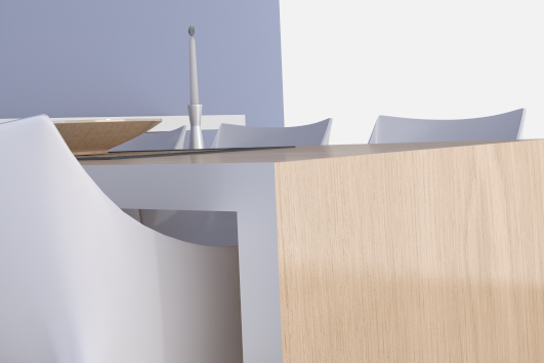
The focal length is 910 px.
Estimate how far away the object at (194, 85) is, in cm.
250.2
